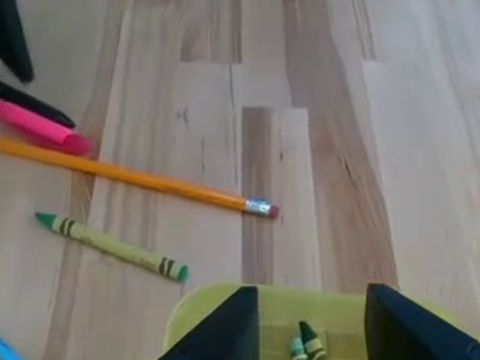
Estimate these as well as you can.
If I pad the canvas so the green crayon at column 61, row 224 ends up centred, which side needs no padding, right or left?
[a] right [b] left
[a] right
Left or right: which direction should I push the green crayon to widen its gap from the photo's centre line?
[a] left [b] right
[a] left
